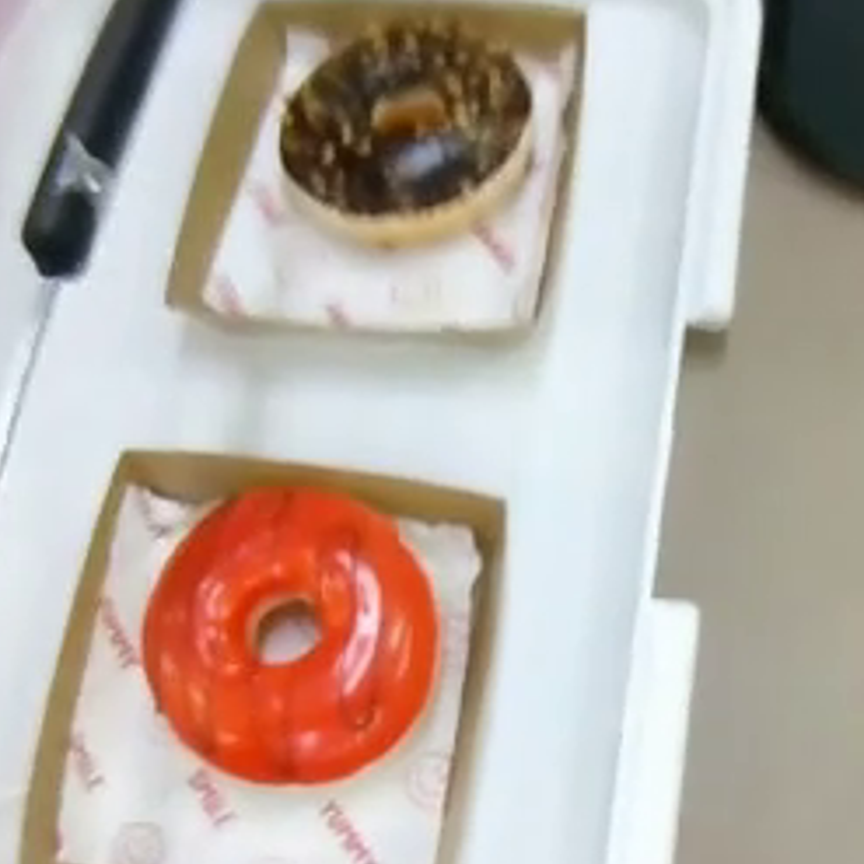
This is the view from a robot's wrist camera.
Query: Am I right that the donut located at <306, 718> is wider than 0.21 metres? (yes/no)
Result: no
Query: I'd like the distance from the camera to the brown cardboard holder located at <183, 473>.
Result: 0.402 metres
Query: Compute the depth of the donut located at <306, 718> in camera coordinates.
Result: 0.365 metres
